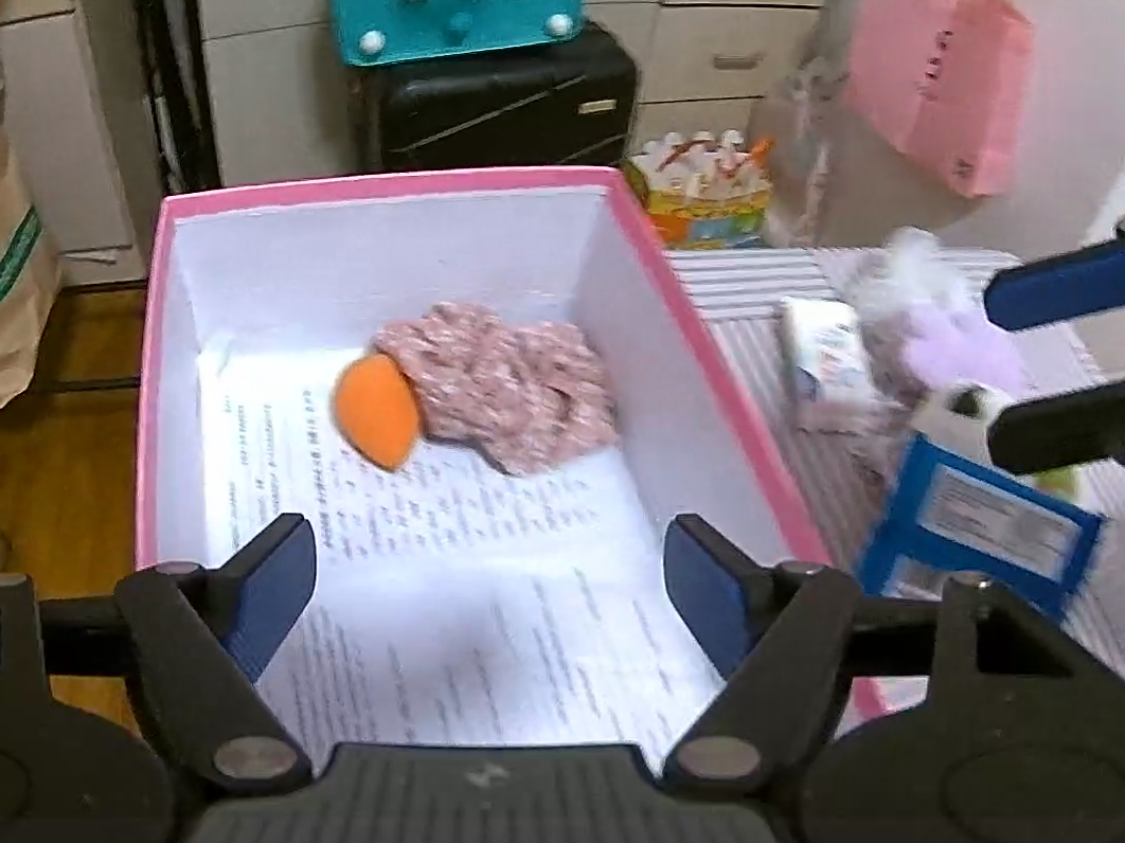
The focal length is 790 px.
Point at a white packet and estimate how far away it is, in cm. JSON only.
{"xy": [821, 343], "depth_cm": 41.9}
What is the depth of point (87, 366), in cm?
120.1
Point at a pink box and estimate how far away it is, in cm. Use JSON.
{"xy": [390, 182], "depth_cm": 33.6}
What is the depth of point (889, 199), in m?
1.153
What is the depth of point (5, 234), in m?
0.920
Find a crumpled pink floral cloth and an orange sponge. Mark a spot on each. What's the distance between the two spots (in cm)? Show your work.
Crumpled pink floral cloth: pixel (503, 381), depth ≈ 33.6 cm
Orange sponge: pixel (377, 415), depth ≈ 34.5 cm
Gap in the image plane ≈ 5.7 cm
Depth gap = 34.5 - 33.6 = 0.9 cm
Total distance = √(gap in the image plane² + depth gap²) = √(5.7² + 0.9²) = 5.8 cm
